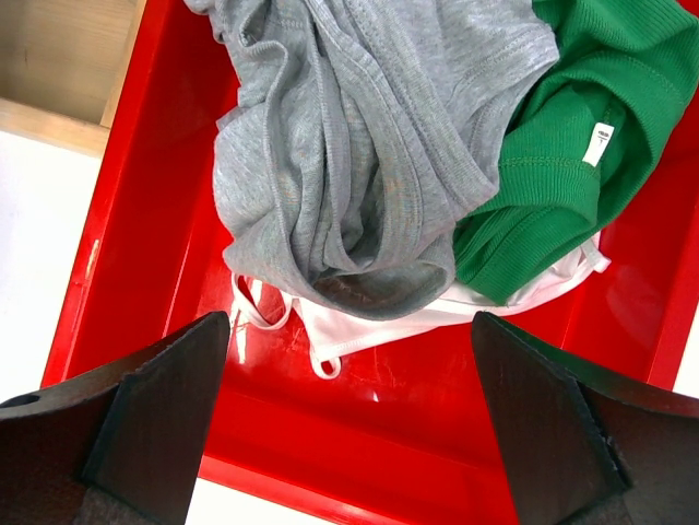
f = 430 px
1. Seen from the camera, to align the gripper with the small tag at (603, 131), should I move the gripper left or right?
Right
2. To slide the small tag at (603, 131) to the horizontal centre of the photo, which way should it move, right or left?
Left
